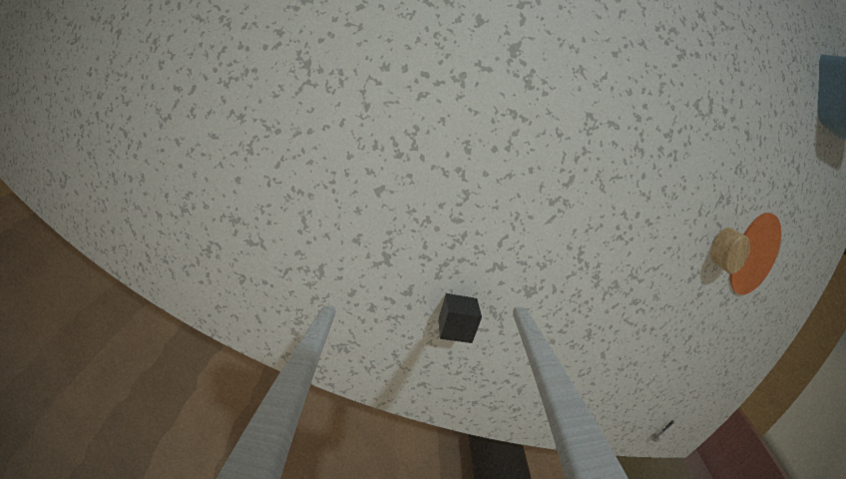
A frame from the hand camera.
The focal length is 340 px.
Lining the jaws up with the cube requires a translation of 2.4 cm to the right and 4.7 cm down.
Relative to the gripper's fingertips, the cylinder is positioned 27.3 cm to the right, 0.2 cm up and 6.1 cm forward.
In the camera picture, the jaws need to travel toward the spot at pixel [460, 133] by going up.
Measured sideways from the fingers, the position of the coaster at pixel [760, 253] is 36.8 cm to the right.
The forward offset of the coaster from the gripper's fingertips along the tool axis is 8.2 cm.
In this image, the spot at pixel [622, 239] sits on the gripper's right.
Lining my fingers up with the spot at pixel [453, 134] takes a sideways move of 1.8 cm to the right.
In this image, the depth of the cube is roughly 23.0 cm.
